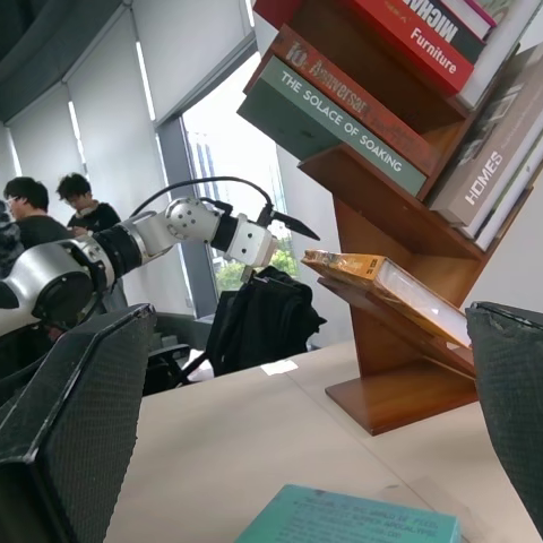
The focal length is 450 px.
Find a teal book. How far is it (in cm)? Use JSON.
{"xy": [301, 515], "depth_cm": 35.4}
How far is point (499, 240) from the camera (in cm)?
53.4
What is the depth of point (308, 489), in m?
0.382
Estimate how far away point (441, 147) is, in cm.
50.7
